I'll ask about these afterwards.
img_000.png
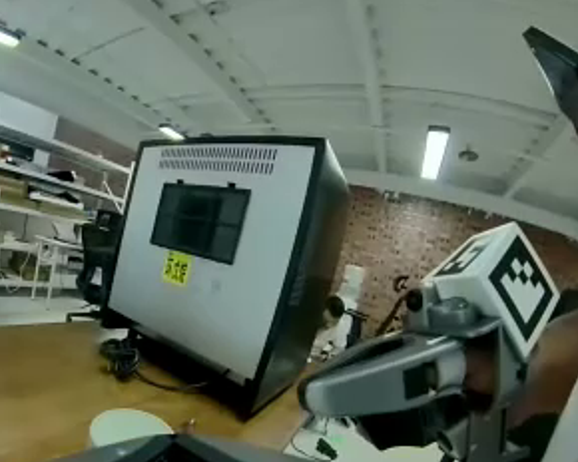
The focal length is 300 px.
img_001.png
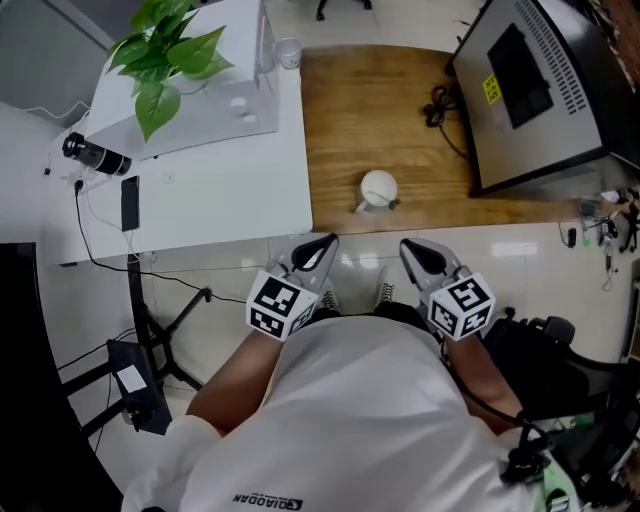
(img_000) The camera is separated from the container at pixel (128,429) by 0.21 m.
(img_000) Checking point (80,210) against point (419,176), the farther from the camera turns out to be point (419,176).
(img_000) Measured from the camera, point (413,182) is 4.65 m away.
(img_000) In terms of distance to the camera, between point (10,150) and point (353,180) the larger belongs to point (353,180).
